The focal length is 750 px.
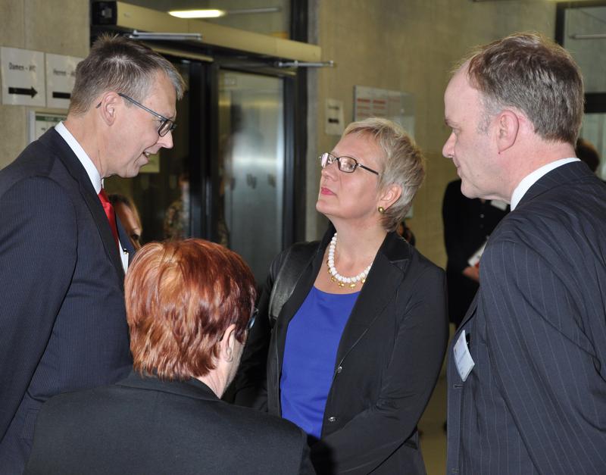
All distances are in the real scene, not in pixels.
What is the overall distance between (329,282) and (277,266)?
22cm

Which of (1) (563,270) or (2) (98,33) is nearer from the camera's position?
(1) (563,270)

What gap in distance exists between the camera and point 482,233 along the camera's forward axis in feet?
18.1

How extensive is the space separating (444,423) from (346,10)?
10.9 feet

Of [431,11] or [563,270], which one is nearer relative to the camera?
[563,270]

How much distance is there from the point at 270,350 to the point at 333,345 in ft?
0.80

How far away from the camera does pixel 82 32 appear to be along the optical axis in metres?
3.69

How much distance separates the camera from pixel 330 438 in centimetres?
217

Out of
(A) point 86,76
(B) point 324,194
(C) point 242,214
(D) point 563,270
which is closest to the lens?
(D) point 563,270

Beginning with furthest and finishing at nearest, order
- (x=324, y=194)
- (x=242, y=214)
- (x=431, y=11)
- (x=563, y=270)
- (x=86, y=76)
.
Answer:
(x=431, y=11)
(x=242, y=214)
(x=324, y=194)
(x=86, y=76)
(x=563, y=270)

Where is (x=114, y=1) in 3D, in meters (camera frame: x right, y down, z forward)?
(-0.96, -1.20, 3.84)

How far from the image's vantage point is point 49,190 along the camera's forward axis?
185cm

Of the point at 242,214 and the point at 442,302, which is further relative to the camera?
the point at 242,214

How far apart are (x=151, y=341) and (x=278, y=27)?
4.52m

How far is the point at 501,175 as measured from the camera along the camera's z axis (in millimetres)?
1646

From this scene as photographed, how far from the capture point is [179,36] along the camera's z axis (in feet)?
13.3

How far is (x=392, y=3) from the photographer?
6715 mm

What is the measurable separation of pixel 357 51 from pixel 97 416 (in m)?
5.34

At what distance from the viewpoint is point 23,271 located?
1793 mm

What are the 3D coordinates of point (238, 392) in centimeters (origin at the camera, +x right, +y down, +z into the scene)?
(-22, 54, 262)

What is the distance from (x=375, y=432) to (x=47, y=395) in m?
0.91

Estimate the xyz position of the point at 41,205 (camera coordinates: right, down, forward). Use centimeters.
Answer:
(-64, -8, 183)

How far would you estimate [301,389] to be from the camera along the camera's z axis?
231cm
